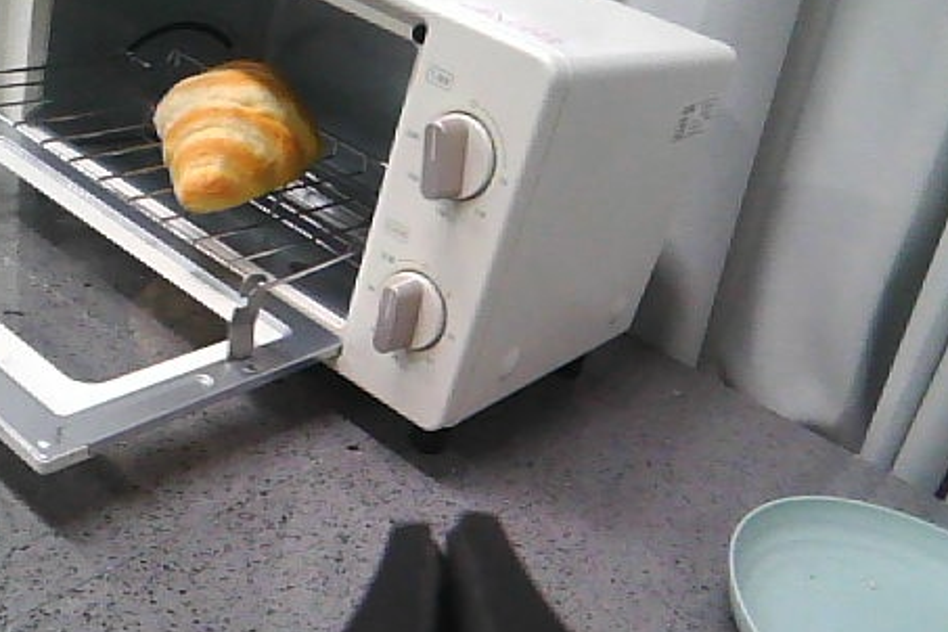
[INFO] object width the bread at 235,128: 7 cm.
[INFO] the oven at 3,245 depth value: 56 cm.
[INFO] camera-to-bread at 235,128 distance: 50 cm.
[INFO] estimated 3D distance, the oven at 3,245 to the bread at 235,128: 16 cm.
